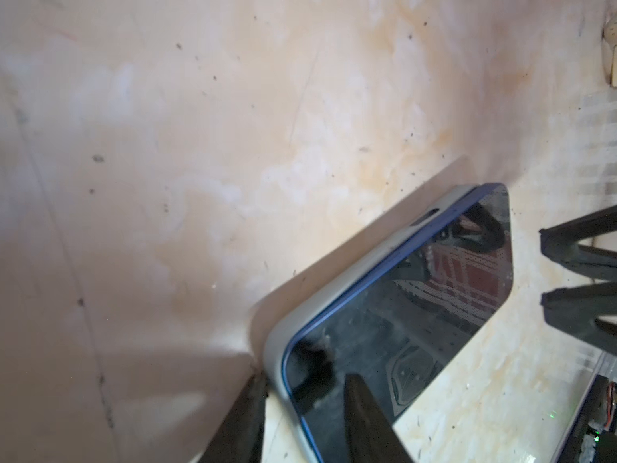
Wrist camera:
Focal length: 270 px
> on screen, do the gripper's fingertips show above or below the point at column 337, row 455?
above
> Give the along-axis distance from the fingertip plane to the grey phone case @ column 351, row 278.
2.5 cm
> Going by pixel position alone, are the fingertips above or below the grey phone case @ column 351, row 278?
below
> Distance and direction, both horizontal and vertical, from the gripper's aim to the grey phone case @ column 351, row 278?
1.9 cm right; 2.7 cm up
